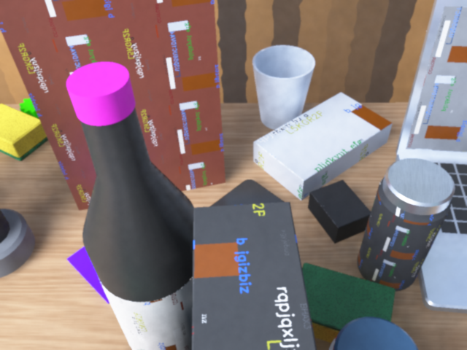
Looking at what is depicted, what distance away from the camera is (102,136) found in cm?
22.8

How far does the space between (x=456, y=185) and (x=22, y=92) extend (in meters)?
0.886

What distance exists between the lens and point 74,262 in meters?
0.501

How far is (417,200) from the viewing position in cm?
37.0

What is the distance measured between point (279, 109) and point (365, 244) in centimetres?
24.0

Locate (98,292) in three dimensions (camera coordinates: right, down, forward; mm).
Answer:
(-142, 124, 476)

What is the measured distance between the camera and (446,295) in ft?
1.473

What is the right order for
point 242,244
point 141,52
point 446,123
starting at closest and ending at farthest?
point 242,244
point 141,52
point 446,123

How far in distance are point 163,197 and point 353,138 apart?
0.368m

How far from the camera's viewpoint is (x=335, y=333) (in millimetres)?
414

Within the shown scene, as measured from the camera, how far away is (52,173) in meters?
0.601

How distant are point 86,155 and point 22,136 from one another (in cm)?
16.5

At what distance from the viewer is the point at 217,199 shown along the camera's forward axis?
1.842 ft

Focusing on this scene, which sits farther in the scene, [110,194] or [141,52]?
[141,52]

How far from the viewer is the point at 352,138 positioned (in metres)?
0.577

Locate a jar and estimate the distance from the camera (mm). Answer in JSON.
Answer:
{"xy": [404, 222], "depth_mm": 384}

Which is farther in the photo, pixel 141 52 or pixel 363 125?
pixel 363 125

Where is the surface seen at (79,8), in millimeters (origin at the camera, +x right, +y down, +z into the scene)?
(-130, -141, 384)

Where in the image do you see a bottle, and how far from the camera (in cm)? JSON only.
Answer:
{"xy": [133, 216], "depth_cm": 26.2}
